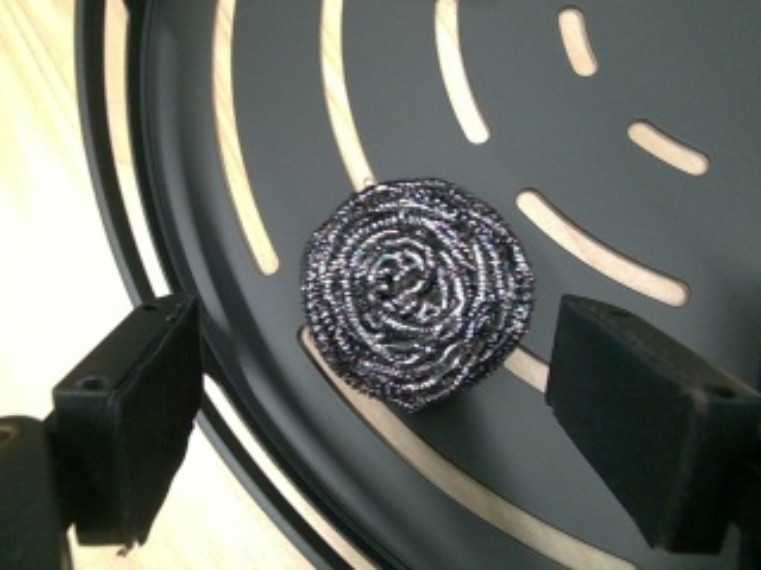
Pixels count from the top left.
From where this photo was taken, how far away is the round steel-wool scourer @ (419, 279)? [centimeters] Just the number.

12.4

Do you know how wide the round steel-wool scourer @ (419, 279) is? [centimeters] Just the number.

5.5

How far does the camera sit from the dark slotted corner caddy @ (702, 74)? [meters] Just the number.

0.160

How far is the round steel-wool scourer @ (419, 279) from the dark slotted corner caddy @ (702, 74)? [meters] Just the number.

0.121

